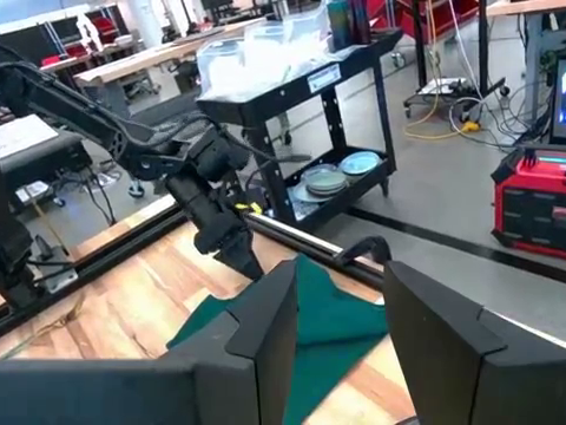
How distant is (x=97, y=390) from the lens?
1.41 inches

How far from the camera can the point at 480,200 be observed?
1.936m

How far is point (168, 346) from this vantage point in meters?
0.536

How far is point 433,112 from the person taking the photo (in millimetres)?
3046

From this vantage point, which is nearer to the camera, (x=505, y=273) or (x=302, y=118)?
(x=505, y=273)

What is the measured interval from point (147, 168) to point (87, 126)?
0.094 meters

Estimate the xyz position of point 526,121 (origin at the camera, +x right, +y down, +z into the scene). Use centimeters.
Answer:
(165.6, -62.2, 248.6)

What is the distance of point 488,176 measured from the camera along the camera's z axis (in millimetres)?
2091

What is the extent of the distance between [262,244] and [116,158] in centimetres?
27.1

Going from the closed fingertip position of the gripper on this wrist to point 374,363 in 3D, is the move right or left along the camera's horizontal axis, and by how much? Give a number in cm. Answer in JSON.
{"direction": "right", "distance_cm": 8.4}

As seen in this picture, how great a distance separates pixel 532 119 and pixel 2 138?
111.03 inches

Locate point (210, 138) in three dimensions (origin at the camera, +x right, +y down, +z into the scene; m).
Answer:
(-0.101, -0.104, 0.549)

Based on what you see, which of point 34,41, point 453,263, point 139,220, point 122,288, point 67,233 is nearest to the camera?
point 122,288

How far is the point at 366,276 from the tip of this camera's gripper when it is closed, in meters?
0.431

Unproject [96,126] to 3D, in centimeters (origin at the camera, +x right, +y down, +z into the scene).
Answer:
(-25.4, -11.7, 53.7)

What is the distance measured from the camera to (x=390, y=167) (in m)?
2.134

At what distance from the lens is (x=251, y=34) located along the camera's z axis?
159.1cm

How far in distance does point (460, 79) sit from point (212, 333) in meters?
3.395

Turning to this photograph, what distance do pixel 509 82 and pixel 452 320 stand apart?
3.618 meters

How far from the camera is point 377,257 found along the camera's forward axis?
1.812ft

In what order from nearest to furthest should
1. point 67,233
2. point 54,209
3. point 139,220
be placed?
point 139,220 → point 67,233 → point 54,209

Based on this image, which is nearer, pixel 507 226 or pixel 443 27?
pixel 507 226

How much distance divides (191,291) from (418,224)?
153.9 centimetres

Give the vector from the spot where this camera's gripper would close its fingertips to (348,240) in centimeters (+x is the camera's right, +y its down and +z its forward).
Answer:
(32.3, 12.5, 186.1)

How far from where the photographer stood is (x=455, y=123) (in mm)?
2751

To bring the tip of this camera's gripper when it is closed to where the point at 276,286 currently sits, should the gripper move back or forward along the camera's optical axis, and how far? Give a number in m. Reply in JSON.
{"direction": "back", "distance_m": 0.022}
